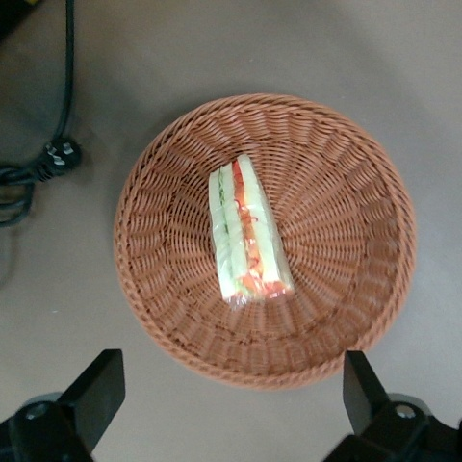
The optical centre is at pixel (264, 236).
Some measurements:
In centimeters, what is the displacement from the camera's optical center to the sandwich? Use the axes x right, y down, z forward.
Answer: (-1.5, -0.4, 31.1)
